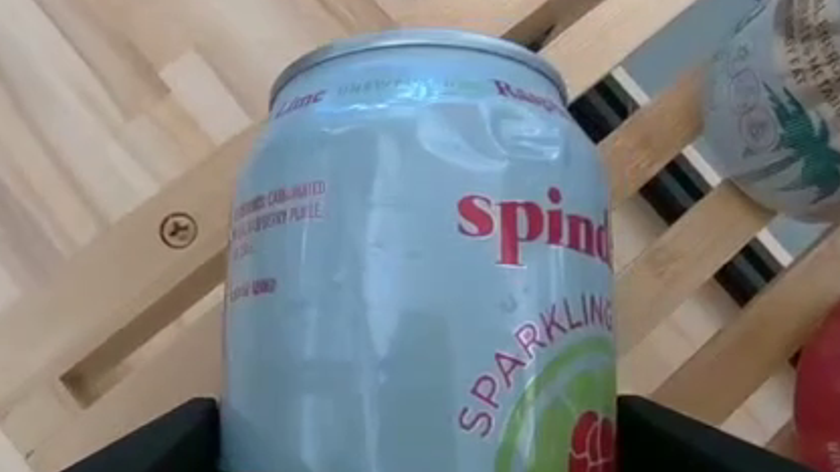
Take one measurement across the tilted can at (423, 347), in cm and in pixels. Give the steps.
True span: about 5.8 cm
Endpoints: (225, 347), (614, 347)
Span in pixels = 614 - 225 = 389 px
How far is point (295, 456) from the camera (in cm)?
8.6
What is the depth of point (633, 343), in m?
0.149
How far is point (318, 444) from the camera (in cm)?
8.4
